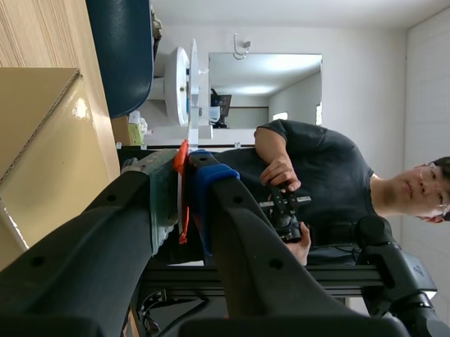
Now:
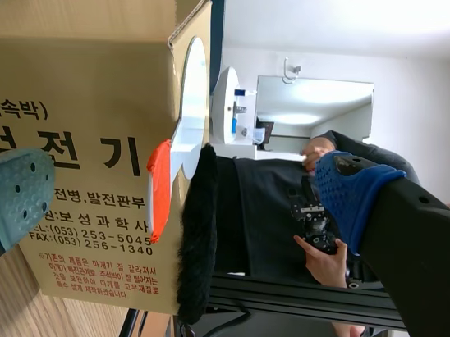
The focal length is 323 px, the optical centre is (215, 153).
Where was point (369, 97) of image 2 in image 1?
[319, 67]
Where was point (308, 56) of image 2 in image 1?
[256, 30]
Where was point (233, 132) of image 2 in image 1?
[188, 113]
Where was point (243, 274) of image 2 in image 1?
[202, 262]
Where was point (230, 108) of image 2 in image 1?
[182, 89]
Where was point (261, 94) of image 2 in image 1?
[215, 70]
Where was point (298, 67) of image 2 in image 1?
[248, 42]
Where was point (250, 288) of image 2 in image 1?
[207, 277]
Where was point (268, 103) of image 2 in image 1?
[224, 77]
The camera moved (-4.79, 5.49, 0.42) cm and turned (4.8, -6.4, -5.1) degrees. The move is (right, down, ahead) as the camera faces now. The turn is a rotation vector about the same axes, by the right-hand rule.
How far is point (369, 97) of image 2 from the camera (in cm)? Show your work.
Same point in image 1: (319, 67)
Lens distortion: small
Corrected for the turn = (319, 67) rotated by (-4.8, 6.4, 5.1) degrees = (365, 104)
Parallax in y = 104 - 97 = 7 px, too small to triangulate
Depth ≈ 252.2 cm
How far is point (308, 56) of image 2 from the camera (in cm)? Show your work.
Same point in image 1: (256, 30)
Lens distortion: small
Corrected for the turn = (256, 30) rotated by (-4.8, 6.4, 5.1) degrees = (301, 63)
Parallax in x = 301 - 308 = -7 px, too small to triangulate
Depth ≈ 254.2 cm
